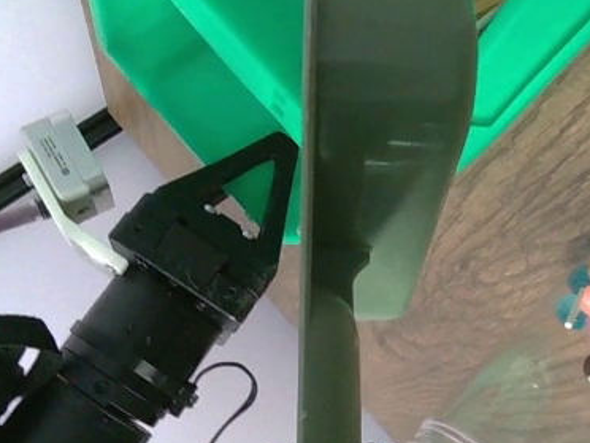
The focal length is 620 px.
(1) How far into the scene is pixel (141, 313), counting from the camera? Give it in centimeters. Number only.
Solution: 26.8
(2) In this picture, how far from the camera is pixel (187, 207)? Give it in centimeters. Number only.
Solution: 27.7
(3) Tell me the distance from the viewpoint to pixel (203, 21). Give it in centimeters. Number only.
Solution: 21.7
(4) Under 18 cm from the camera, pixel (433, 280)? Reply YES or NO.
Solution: NO
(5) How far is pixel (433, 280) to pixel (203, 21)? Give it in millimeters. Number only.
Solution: 229
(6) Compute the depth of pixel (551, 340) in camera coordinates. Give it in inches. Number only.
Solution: 9.0
